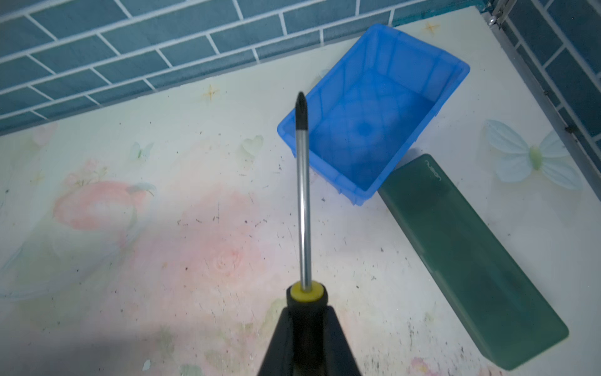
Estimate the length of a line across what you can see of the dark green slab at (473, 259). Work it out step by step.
Real size: about 7.7 cm
Edges: (439, 287), (497, 240)
Size in pixels = sqrt((497 - 439)^2 + (287 - 240)^2) = 75 px
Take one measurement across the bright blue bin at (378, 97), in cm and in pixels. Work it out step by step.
Real size: about 20.9 cm
Edges: (318, 172), (421, 41)
Size in pixels = sqrt((421 - 318)^2 + (172 - 41)^2) = 167 px
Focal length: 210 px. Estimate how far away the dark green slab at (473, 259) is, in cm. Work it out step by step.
Distance = focal length * real size / size in pixels = 210 * 7.7 / 75 = 21.6 cm
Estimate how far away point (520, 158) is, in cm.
26.6
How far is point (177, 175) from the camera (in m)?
0.335
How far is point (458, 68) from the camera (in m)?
0.251
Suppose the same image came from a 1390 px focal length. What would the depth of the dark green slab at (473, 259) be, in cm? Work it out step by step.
Distance = focal length * real size / size in pixels = 1390 * 7.7 / 75 = 142.7 cm
